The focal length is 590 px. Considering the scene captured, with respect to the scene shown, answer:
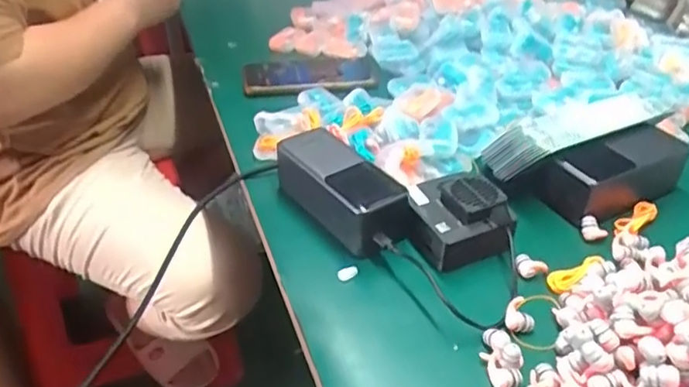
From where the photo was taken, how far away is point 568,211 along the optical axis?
502 mm

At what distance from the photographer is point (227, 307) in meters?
0.741

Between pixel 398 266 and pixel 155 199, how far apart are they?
0.430 m

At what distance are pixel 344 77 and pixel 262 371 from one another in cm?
62.9

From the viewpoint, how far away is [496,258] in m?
0.485

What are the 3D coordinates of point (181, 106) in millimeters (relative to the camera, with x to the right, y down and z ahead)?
(-226, -121, 821)

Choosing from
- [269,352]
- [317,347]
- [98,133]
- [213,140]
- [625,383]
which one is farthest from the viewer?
[269,352]

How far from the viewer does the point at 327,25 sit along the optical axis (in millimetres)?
803

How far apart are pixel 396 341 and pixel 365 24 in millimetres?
488

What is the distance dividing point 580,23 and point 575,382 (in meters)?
0.528

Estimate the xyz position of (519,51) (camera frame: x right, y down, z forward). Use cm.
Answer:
(20.8, -16.9, 70.7)

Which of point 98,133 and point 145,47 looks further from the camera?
point 145,47

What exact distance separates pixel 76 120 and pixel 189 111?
14.7cm

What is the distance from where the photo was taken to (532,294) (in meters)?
0.452

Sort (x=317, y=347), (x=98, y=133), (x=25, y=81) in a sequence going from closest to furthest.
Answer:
(x=317, y=347) < (x=25, y=81) < (x=98, y=133)

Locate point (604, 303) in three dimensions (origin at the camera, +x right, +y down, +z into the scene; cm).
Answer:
(16.7, 7.1, 38.1)

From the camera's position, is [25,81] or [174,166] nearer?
[25,81]

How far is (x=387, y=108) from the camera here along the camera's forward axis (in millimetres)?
599

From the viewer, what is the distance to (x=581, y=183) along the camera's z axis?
0.490 metres

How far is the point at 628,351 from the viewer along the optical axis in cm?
36.1

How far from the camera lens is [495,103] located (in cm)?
64.1

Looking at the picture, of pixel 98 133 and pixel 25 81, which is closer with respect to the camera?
pixel 25 81

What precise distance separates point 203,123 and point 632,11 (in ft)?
2.156
